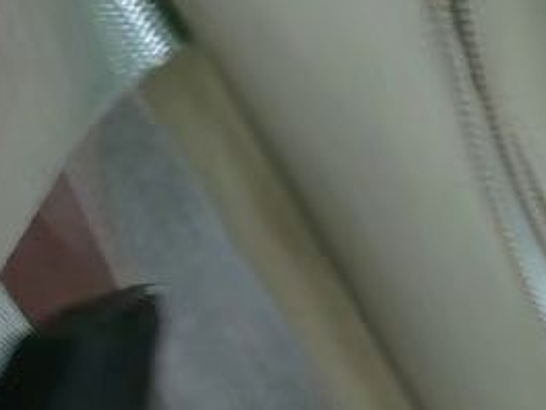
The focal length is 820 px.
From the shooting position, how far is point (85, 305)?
78mm

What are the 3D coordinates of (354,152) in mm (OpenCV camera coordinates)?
(8, -5, 81)

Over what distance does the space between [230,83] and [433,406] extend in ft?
0.132

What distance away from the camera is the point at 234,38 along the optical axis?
0.080m

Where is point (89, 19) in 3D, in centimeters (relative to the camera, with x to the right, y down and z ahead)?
(-1.7, -1.8, 8.1)

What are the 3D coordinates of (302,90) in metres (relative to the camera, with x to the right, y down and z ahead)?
(0.003, -0.011, 0.080)

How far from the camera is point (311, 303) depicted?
88 millimetres

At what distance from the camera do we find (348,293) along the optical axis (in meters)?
0.087

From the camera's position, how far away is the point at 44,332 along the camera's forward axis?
7.7 cm

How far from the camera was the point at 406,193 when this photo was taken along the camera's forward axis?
82 millimetres

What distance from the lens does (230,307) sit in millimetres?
121

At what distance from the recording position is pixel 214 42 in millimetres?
81

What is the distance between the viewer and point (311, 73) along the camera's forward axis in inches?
3.12

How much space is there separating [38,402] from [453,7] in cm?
6.8
